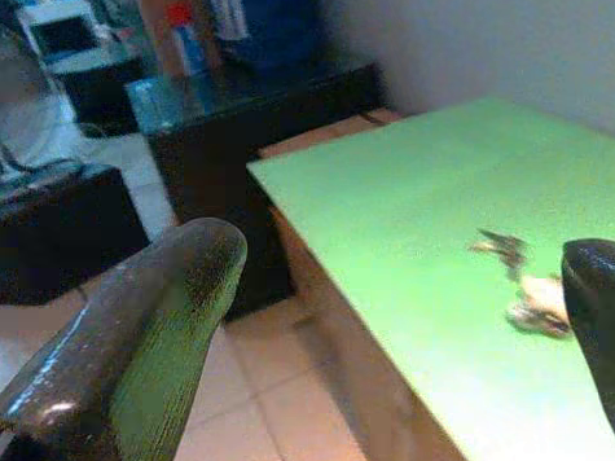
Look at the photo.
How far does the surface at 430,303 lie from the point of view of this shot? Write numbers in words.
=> Forty-seven centimetres.
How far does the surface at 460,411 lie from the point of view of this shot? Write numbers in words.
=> Thirty-seven centimetres.
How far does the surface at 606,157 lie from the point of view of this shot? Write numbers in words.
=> Sixty-three centimetres.
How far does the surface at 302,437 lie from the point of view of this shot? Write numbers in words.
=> One hundred one centimetres.
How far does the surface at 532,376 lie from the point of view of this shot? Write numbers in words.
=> Thirty-eight centimetres.
